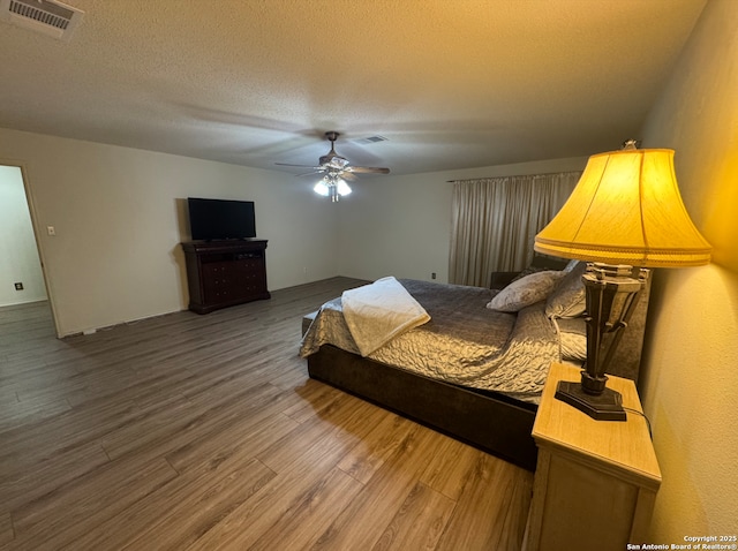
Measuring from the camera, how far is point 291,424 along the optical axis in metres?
2.06

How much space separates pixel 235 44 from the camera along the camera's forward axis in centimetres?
156

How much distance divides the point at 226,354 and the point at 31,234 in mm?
4837

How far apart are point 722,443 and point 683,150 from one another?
1425 millimetres

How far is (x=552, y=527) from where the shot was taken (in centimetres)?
98

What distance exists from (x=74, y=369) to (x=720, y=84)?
4.73 meters

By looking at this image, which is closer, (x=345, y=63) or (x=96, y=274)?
(x=345, y=63)

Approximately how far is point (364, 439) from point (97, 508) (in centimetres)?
144

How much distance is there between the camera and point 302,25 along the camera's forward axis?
4.66 ft

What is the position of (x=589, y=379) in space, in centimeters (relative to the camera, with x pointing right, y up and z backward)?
(85, -40, -111)

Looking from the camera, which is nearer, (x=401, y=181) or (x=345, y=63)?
(x=345, y=63)

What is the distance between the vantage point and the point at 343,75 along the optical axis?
1.88m

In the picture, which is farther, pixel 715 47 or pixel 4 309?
pixel 4 309

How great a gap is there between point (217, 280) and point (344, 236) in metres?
3.17

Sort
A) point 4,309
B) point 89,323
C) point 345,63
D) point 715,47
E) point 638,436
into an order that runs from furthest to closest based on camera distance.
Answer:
point 4,309 > point 89,323 > point 345,63 > point 715,47 > point 638,436

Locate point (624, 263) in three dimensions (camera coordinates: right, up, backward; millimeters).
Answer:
(758, 36, -851)

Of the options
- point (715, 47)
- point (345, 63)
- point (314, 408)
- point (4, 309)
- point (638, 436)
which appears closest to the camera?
point (638, 436)

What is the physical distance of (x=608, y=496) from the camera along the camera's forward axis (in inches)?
34.8

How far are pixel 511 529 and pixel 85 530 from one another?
202cm

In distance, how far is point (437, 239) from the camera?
5.54m

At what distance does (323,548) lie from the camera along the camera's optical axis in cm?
130

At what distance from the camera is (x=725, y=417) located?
2.42ft

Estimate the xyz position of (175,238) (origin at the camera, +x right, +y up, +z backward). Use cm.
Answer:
(-295, 57, -438)
